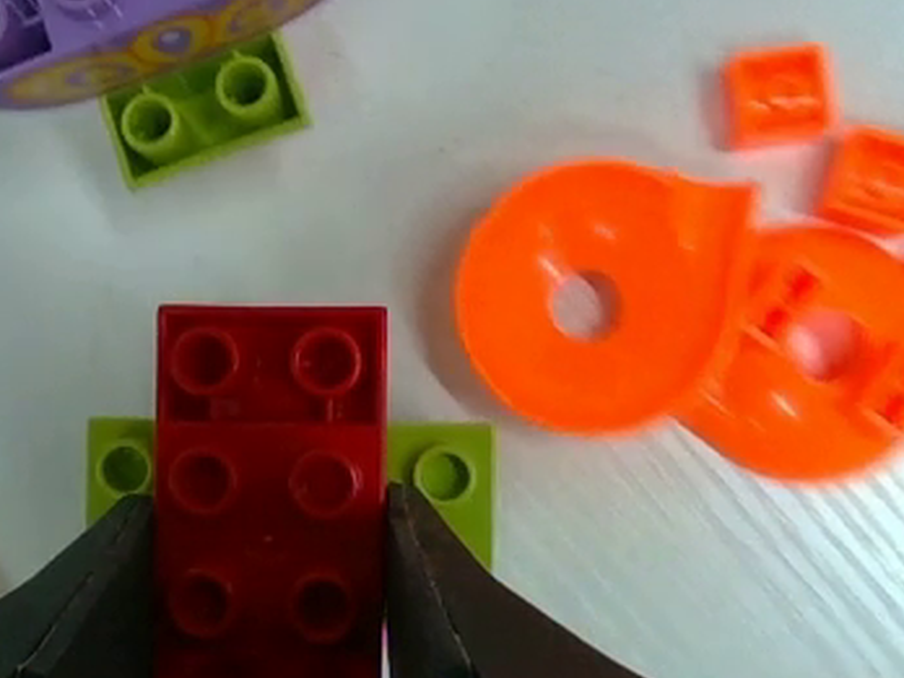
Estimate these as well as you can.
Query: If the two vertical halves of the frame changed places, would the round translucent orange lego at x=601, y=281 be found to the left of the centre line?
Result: yes
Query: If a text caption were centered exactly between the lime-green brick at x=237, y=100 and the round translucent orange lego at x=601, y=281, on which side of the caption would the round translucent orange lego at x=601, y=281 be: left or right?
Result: right
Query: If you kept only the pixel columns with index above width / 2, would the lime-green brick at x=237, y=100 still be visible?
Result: no
